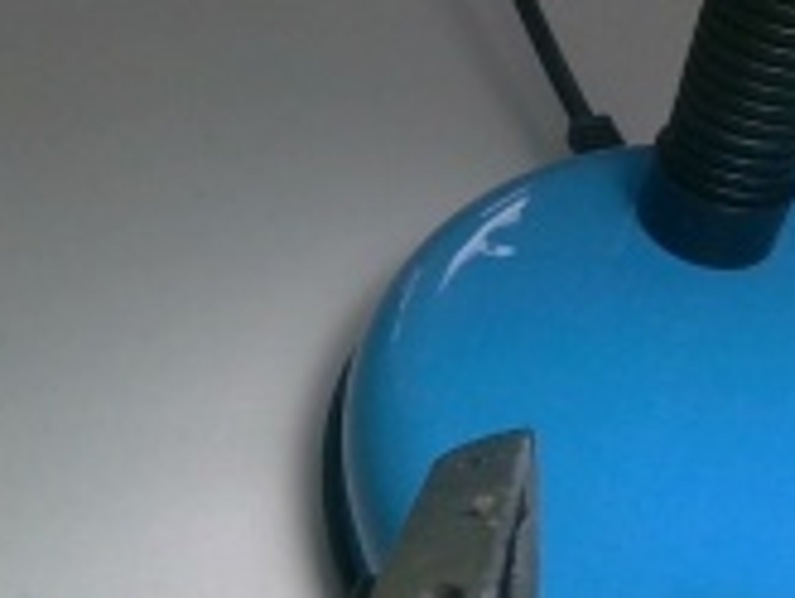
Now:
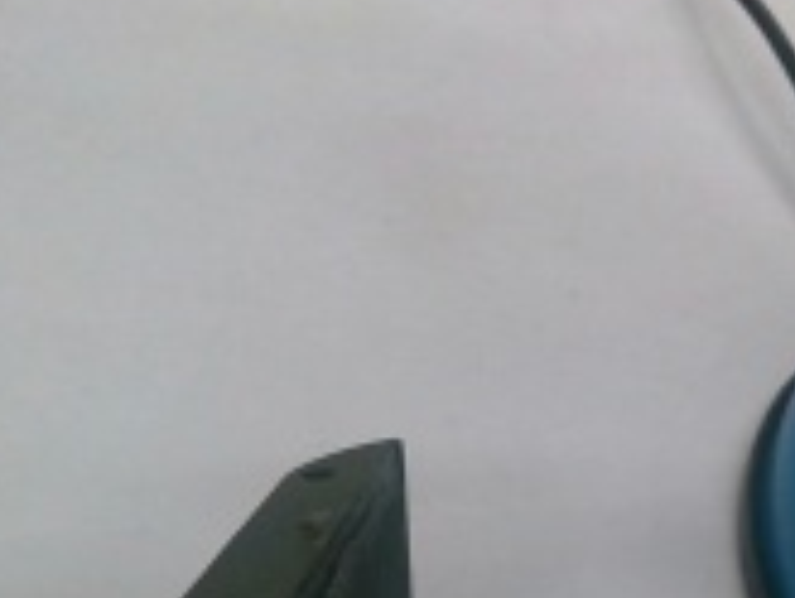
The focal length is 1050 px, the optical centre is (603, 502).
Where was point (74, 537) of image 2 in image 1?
out of view
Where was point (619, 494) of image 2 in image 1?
[201, 413]
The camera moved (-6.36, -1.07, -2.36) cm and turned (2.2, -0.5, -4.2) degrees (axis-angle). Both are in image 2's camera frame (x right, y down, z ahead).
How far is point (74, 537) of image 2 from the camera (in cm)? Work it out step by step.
Same point in image 1: out of view, so can't triangulate
Depth ≈ 15.8 cm
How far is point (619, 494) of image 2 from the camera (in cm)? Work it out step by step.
Same point in image 1: (201, 413)
Lens distortion: small
With the camera's turn undone = (201, 413) rotated by (-2.2, 0.5, 4.2) degrees = (219, 425)
Shift in x = 219 - 619 = -400 px
Pixels from centre = 219 - 603 = -384 px
Depth = (focal length * move right - pixels from centre * move ahead) / shift = (1050 * (-6.36) - (-384) * (-2.36)) / (-400) = (-6678 - 906.24) / (-400) = -7584.24 / (-400) = 19.0 cm
